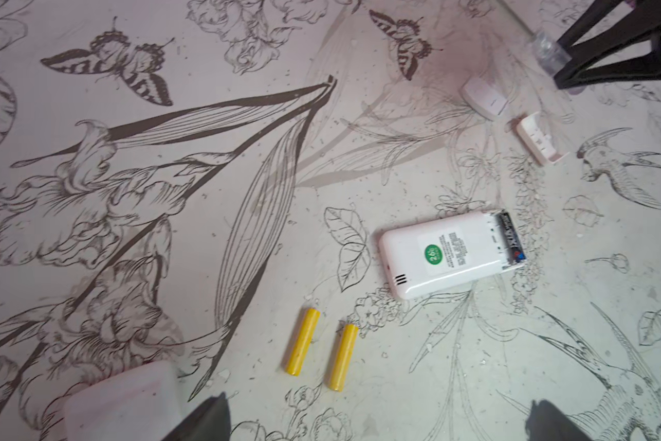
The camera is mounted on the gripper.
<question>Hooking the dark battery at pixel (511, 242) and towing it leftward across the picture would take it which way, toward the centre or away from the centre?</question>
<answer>Toward the centre.</answer>
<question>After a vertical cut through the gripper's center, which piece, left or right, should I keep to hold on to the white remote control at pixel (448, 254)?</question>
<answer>Right.</answer>
